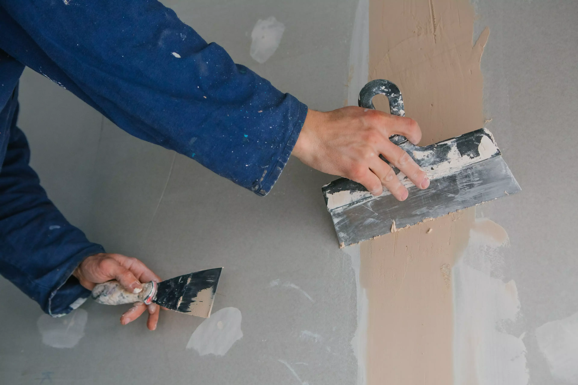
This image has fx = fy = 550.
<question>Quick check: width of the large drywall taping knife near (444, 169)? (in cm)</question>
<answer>23.5</answer>
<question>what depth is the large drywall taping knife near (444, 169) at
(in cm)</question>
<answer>70.7</answer>
